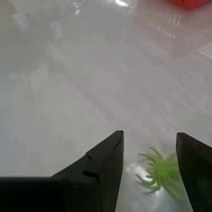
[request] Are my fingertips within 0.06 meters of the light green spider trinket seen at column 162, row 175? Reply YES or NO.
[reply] YES.
